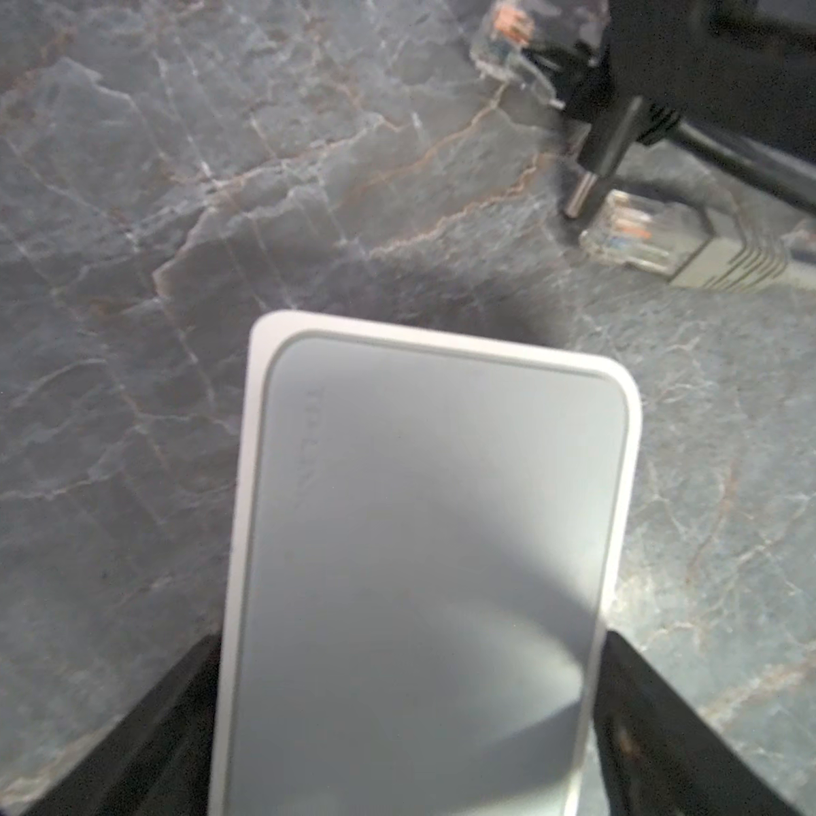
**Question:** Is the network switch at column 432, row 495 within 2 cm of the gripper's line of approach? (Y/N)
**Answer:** N

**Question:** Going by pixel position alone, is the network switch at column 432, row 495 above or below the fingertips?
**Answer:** above

